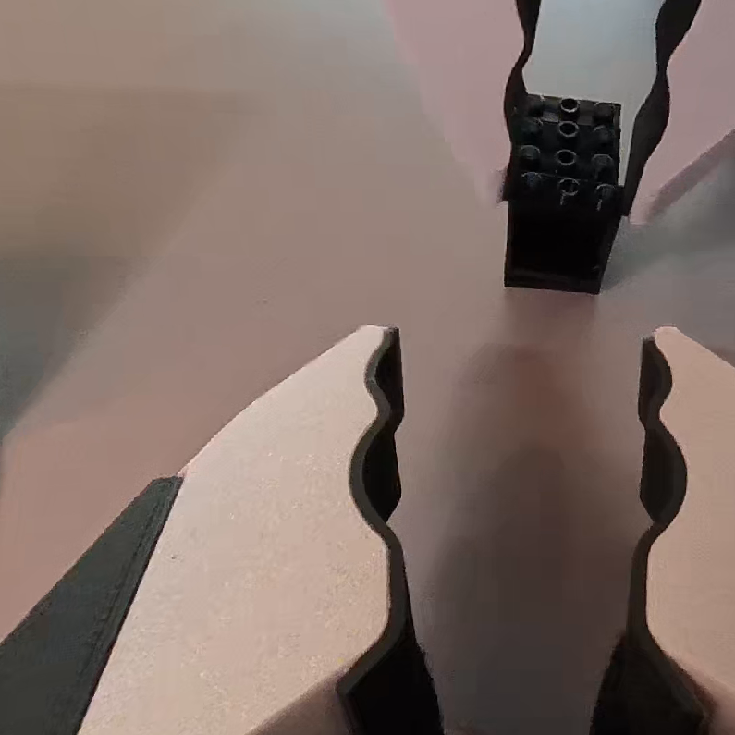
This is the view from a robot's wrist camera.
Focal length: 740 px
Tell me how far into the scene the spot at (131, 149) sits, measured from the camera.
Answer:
22.2 centimeters
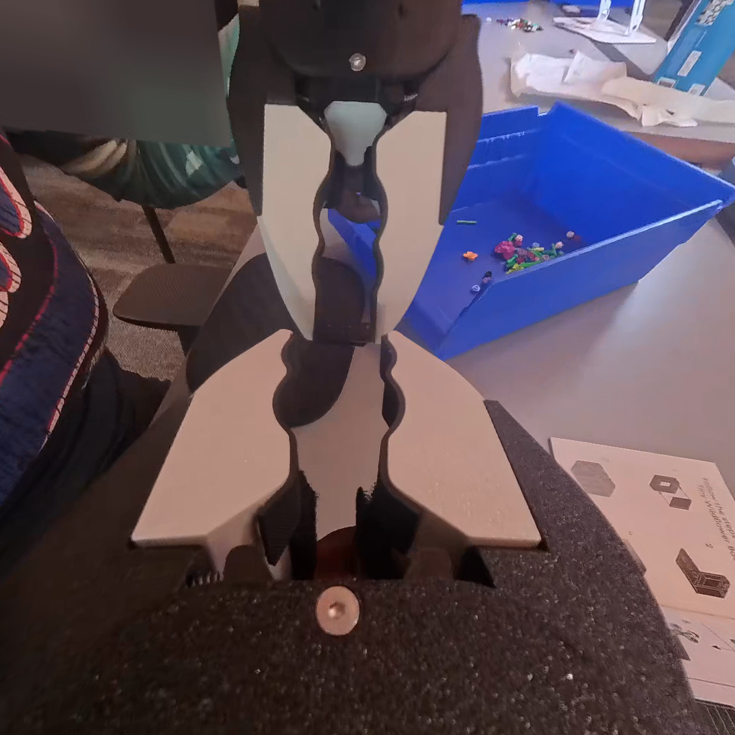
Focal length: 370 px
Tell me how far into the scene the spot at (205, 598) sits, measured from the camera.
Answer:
5.1 centimeters
